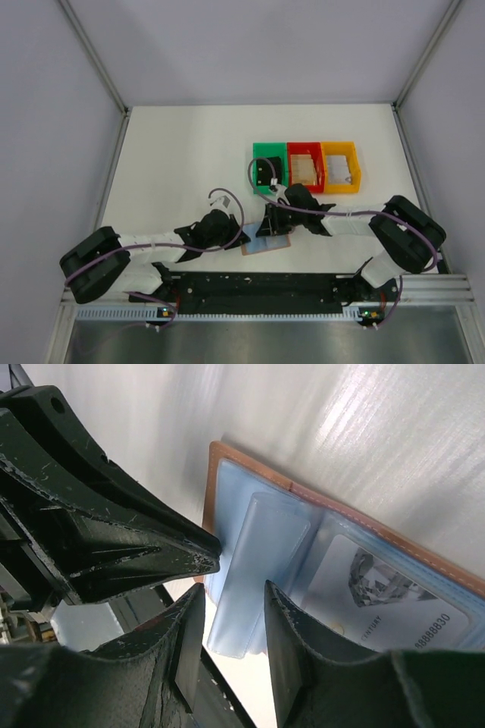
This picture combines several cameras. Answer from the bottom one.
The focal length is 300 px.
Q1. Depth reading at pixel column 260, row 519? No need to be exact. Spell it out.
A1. Six inches.

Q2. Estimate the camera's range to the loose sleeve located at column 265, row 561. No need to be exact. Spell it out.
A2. Six inches.

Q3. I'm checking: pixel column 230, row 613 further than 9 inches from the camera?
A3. No.

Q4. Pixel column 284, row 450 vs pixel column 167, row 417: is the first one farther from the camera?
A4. No.

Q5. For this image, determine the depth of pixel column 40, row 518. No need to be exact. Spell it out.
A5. Five inches.

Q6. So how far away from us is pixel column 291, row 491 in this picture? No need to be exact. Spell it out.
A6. Five inches.

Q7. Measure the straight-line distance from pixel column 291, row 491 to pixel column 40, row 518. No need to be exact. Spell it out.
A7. Five inches.

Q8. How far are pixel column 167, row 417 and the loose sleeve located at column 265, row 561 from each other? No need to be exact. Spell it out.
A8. Five inches.

